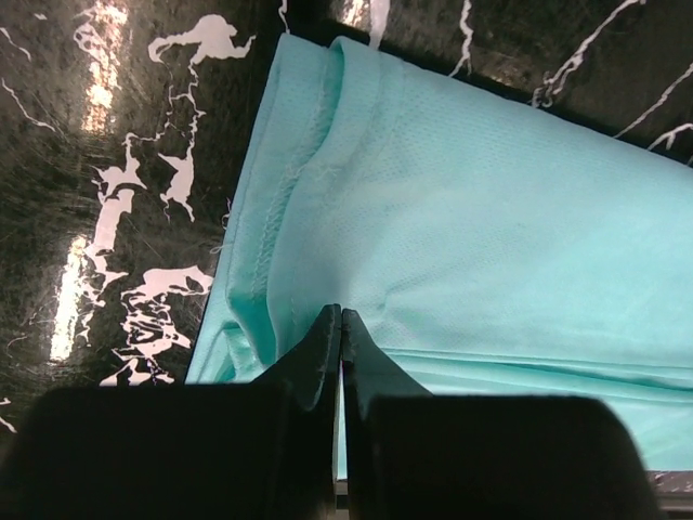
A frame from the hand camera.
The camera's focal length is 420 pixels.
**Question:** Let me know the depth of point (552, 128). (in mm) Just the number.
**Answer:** 123

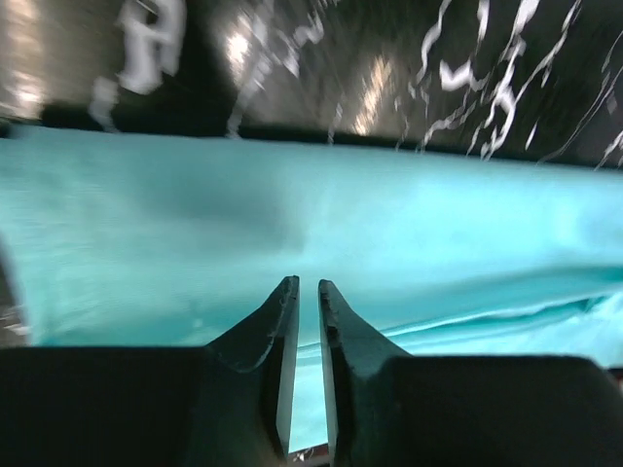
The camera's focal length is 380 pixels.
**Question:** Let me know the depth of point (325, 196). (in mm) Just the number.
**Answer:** 157

